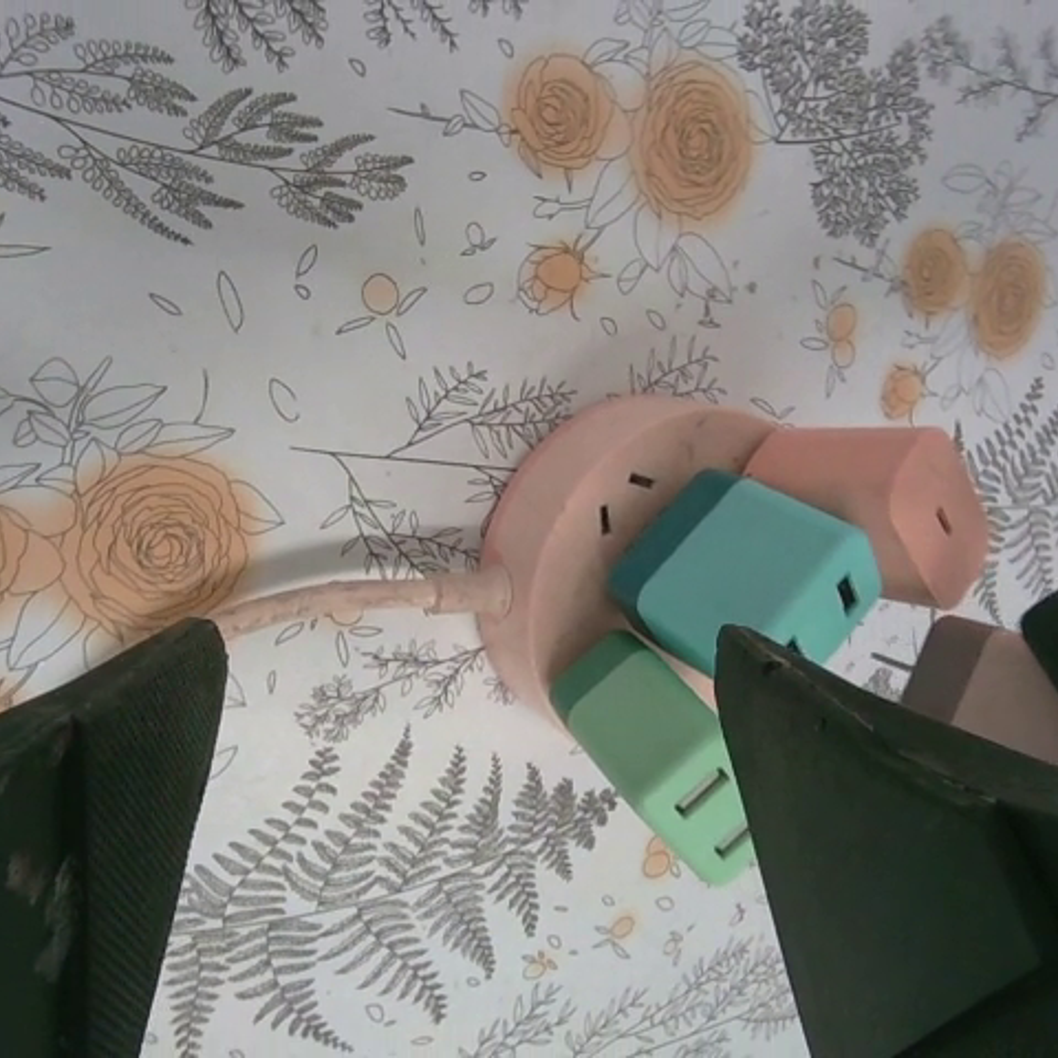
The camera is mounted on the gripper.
Would the teal plug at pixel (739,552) be on the left or right hand side of a person facing the camera head-on?
left
Looking at a transparency of this image from its reverse side, is the teal plug to the right or left?
left
